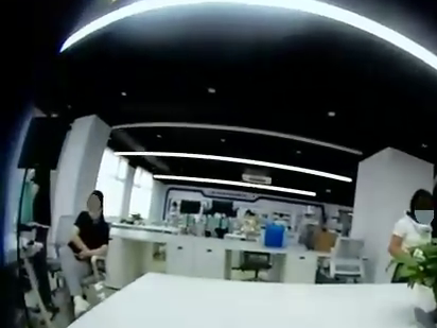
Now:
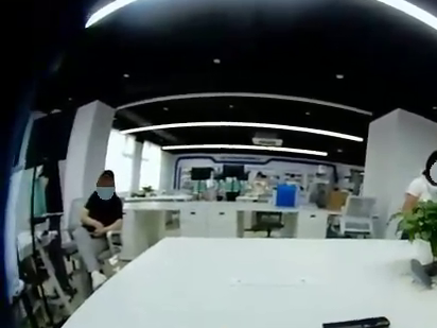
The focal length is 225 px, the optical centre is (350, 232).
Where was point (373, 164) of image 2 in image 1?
[362, 204]
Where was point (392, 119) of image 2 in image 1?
[382, 158]
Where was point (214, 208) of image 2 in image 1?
[202, 244]
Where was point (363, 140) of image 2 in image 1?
[352, 180]
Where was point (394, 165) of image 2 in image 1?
[384, 205]
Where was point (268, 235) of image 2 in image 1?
[256, 275]
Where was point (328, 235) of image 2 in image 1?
[317, 277]
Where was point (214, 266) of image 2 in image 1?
[199, 313]
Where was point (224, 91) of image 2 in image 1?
[216, 124]
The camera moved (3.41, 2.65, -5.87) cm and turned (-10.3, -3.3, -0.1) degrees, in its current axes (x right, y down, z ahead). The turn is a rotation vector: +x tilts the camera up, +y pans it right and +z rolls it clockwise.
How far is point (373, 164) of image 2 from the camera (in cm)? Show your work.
Match in image 1: (362, 204)
Lens distortion: small
Corrected for the turn = (362, 204) rotated by (10.3, 3.3, 0.1) degrees = (376, 161)
Parallax in x = 376 - 373 = 3 px, too small to triangulate
Depth: about 356.9 cm
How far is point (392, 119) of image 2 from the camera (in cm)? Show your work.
Match in image 1: (382, 158)
Lens distortion: too large to triangulate
Depth: about 307.2 cm
